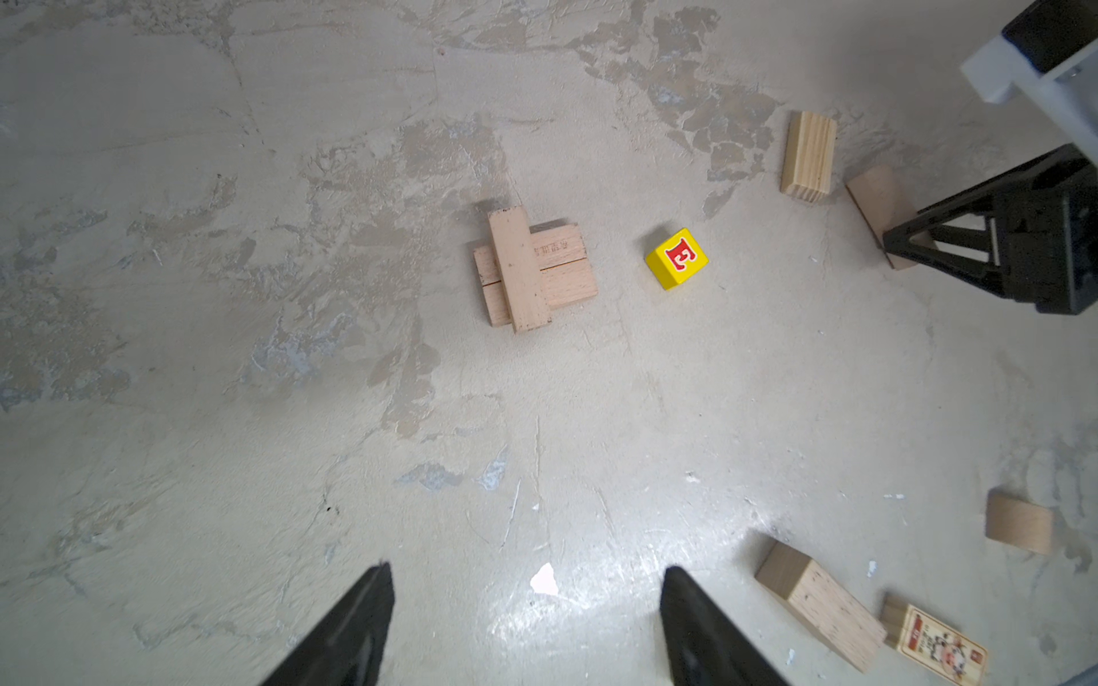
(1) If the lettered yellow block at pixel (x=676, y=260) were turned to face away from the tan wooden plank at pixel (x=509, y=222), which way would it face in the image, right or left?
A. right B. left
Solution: A
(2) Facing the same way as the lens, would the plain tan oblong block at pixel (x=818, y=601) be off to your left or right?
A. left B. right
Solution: B
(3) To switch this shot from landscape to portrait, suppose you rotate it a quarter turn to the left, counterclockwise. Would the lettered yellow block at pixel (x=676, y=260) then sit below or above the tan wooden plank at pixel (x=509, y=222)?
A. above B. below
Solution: A
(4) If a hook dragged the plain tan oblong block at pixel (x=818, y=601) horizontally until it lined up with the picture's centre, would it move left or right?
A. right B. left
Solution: B
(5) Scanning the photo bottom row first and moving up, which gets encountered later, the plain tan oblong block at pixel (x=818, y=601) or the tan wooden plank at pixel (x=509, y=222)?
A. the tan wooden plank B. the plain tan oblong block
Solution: A
